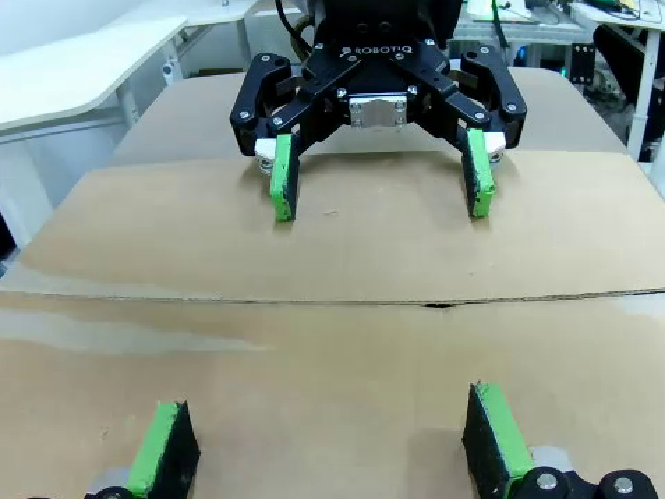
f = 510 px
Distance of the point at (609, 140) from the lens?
roughly 503 mm
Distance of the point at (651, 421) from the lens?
roughly 134 mm
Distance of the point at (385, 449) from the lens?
roughly 139 mm
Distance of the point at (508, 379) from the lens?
roughly 154 mm
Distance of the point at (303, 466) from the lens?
roughly 136 mm
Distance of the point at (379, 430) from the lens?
roughly 144 mm
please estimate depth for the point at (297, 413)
roughly 150 mm
